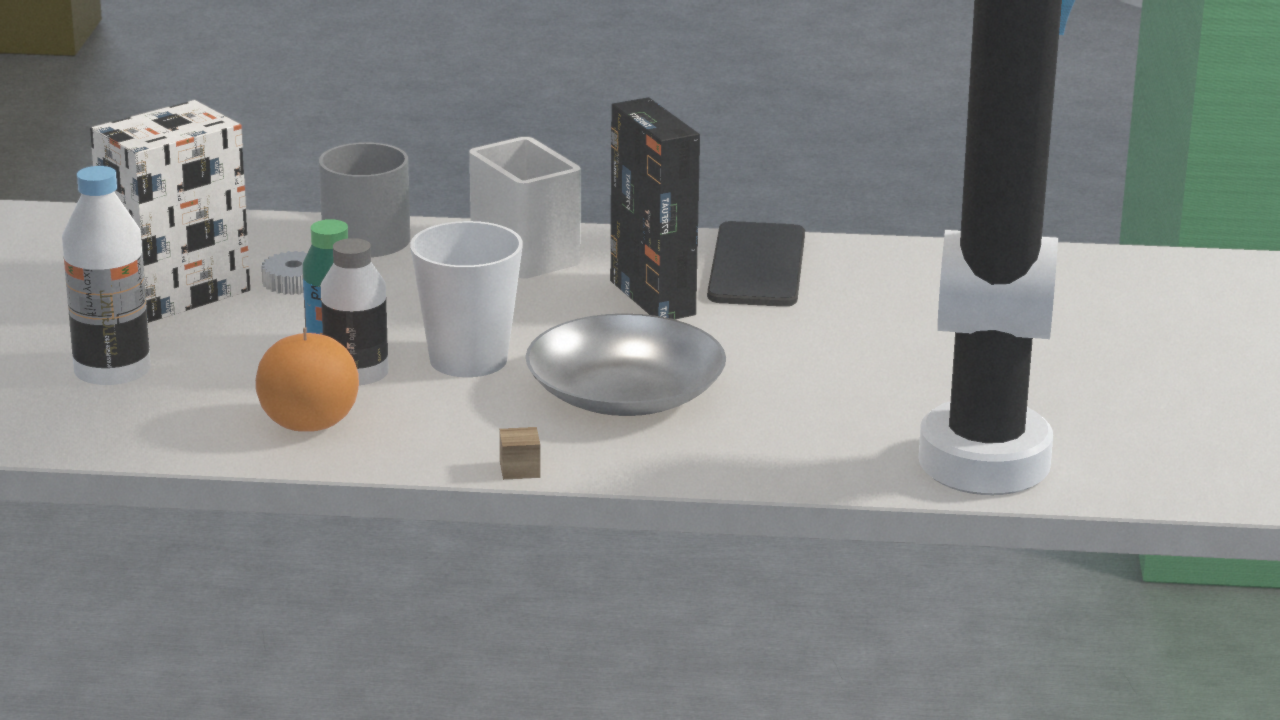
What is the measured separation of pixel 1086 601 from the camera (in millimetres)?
3296

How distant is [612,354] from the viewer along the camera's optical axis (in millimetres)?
2289

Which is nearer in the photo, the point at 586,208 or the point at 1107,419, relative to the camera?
the point at 1107,419

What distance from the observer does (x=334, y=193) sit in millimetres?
2454

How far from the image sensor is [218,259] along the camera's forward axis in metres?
2.38

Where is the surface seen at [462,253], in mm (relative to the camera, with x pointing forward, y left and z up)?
(2295, 145, 87)

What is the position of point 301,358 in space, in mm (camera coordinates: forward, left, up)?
(2142, 259, 1)

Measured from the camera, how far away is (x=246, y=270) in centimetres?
239.8

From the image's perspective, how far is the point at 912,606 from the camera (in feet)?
10.77

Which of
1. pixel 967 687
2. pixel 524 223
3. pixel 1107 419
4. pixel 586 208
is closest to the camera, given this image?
pixel 1107 419

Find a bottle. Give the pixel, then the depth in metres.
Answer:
[105,284], 2.209 metres

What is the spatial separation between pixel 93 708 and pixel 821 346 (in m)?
1.13

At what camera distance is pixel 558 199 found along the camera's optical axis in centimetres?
242.4

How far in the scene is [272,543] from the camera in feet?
11.14

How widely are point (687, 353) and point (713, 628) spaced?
1.01 m

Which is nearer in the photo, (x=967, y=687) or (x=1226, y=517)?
(x=1226, y=517)

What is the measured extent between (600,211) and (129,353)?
2106 mm

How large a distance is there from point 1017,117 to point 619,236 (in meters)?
0.55
